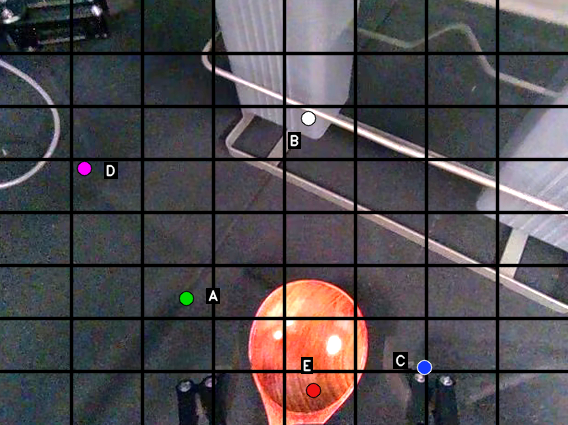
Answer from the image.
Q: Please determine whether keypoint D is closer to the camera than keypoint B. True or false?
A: False.
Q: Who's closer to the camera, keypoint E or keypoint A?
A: keypoint E
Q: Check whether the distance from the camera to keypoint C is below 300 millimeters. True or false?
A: True.
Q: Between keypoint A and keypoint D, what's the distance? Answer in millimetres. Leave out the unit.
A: 133
